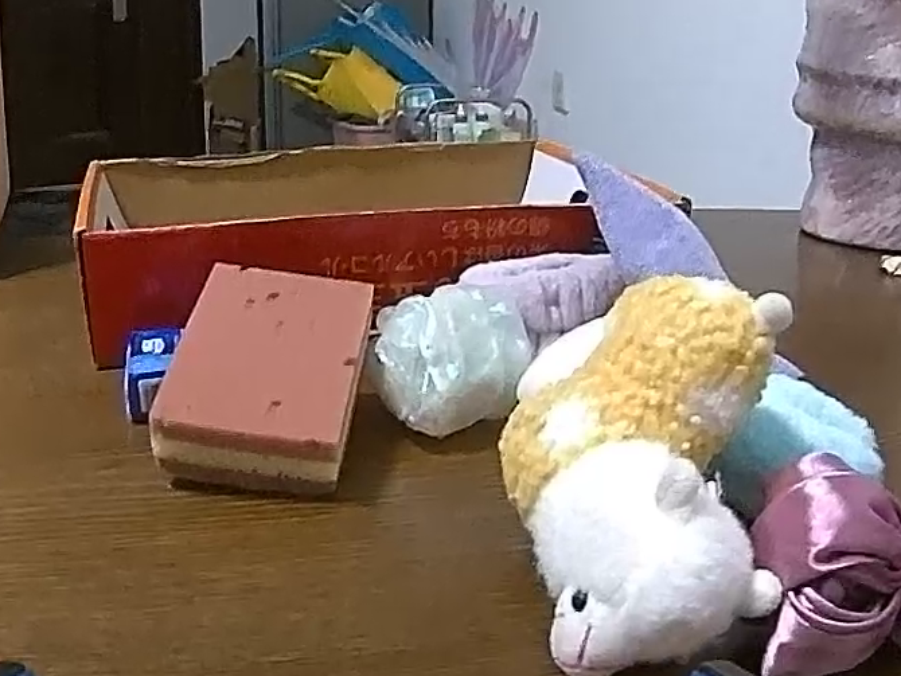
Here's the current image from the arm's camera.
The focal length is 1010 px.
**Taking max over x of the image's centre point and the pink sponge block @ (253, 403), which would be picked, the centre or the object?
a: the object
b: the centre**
b

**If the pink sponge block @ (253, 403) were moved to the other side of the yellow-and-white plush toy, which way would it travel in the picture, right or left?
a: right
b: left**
a

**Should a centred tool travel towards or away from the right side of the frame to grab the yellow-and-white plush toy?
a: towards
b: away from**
a

